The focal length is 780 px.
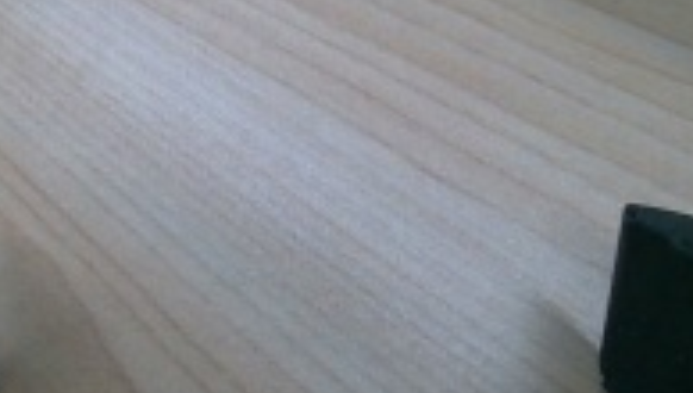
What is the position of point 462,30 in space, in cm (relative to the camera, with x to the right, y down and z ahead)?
(1.9, -2.8, 13.3)

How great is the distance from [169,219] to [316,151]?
25 millimetres

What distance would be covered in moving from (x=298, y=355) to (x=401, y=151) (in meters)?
0.036

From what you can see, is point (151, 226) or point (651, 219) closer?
point (651, 219)

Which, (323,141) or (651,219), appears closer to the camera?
(651,219)

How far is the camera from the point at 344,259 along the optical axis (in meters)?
0.110

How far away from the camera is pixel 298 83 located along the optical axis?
0.124 meters

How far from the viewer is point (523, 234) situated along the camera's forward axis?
11.6 cm

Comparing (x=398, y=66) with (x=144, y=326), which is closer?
(x=144, y=326)

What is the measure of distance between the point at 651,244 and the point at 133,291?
0.063 metres

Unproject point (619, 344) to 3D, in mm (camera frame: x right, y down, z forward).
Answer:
(32, 18, 99)

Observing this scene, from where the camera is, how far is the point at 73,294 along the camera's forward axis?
0.102 metres

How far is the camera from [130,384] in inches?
3.83

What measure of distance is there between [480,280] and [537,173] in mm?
20

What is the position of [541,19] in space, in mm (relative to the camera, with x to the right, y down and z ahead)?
(32, -30, 136)

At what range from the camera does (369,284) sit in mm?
109

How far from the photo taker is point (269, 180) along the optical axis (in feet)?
0.376

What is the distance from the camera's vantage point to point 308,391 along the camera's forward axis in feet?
0.330

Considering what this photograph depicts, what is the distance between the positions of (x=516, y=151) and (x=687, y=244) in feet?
0.145

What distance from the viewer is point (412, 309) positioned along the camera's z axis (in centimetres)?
10.8
